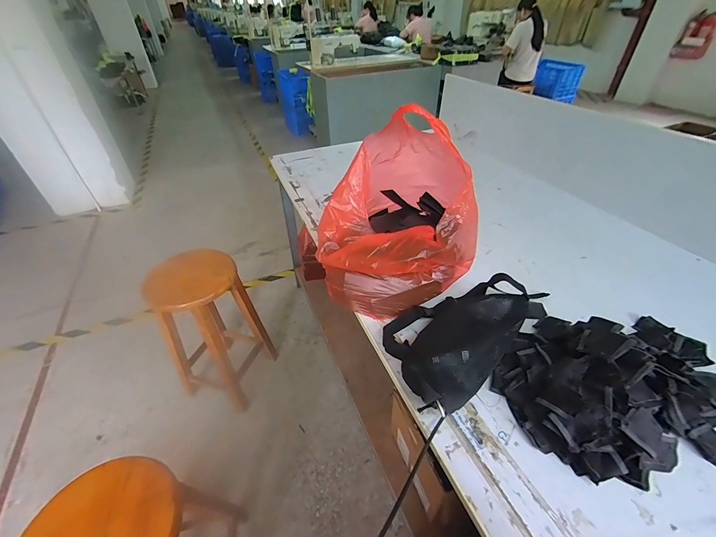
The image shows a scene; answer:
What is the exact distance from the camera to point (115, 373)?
147.1 cm

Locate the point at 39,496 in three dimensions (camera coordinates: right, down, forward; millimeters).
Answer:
(-1138, 814, 1145)

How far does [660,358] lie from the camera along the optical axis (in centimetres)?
48.8

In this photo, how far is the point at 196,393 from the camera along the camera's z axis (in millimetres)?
1367

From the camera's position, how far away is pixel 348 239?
0.707 meters

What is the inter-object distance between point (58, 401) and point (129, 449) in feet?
1.521

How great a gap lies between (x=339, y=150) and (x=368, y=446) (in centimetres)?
124.8

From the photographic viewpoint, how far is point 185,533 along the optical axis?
101.6 cm

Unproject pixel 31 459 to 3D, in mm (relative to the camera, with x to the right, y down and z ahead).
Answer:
(-1263, 738, 1239)

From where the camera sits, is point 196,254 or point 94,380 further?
point 94,380

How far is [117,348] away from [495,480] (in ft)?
5.699

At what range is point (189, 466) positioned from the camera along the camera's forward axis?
4.047ft

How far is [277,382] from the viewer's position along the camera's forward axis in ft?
4.803

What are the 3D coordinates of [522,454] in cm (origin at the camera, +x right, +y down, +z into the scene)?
(24.4, 27.6, 47.5)

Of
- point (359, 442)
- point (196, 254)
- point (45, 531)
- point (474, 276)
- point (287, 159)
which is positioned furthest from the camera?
point (287, 159)

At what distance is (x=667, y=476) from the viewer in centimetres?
44.2

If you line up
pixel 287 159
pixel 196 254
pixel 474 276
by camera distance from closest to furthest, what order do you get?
pixel 474 276
pixel 196 254
pixel 287 159

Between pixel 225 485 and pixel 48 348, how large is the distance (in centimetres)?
129.6

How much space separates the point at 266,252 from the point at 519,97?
167.2 cm

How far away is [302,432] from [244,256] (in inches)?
50.28

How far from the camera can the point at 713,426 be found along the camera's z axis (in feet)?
1.608

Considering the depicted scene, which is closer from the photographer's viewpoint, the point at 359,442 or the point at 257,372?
the point at 359,442
